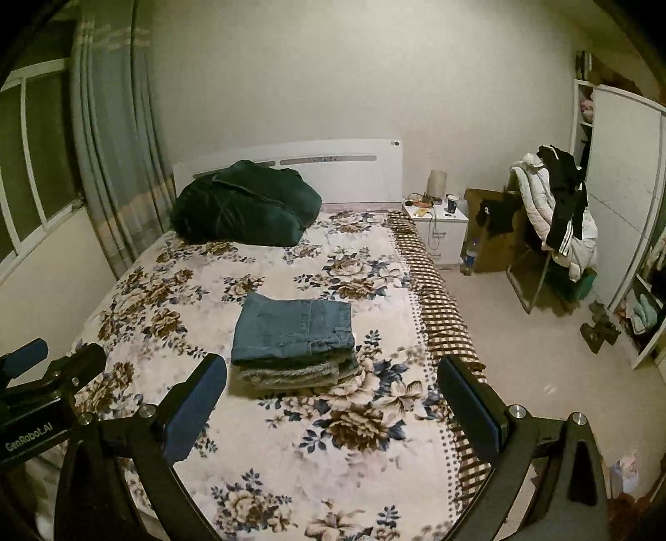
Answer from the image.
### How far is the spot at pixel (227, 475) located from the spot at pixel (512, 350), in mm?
1617mm

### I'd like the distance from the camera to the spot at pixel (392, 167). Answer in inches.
64.7in

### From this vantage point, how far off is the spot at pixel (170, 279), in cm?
108.9cm

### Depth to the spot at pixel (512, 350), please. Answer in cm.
129.4cm

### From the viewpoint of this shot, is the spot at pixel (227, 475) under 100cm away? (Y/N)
Y

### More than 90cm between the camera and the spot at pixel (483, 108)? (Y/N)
Y

